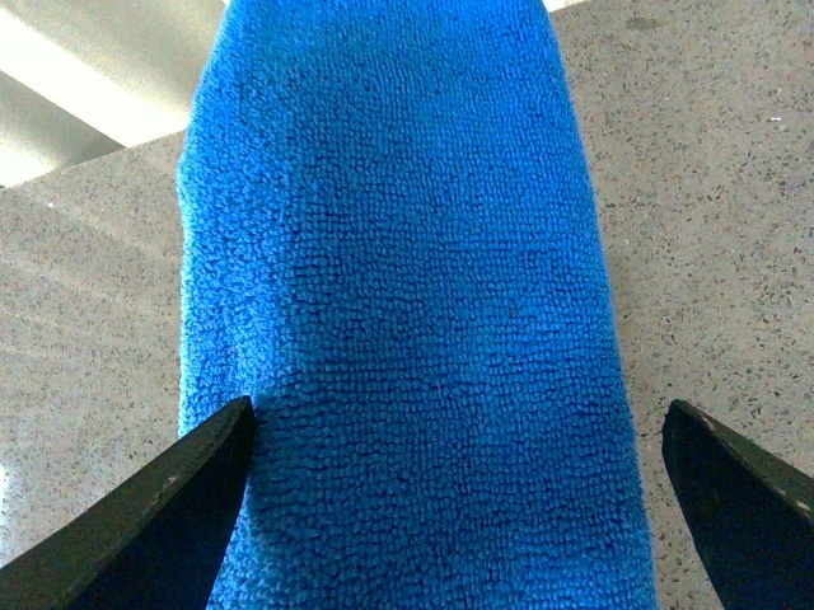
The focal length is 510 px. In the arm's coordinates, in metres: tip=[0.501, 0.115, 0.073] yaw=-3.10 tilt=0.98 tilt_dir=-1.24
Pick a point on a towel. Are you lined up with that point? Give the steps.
Towel: at (394, 272)
Spot straight below the gripper: (450, 419)
Error right in the picture ≈ -0.009 m
Error up in the picture ≈ 0.029 m
Picture right, in the arm's axes = (cos(yaw), sin(yaw)) = (cos(-3.10), sin(-3.10)) = (-0.999, -0.042)
Picture up, in the arm's axes = (-sin(yaw), cos(yaw)) = (0.042, -0.999)
Move = error right · picture right + error up · picture up = -0.009 · (-0.999, -0.042) + 0.029 · (0.042, -0.999) = (0.010, -0.029) m
Goal = tip + move = (0.501, 0.115) + (0.010, -0.029) = (0.511, 0.086) m
Length of the move = √(0.010² + (-0.029)²) = 0.031 m
Lined up (within 0.02 m)? 0.031 ≥ 0.02, so no
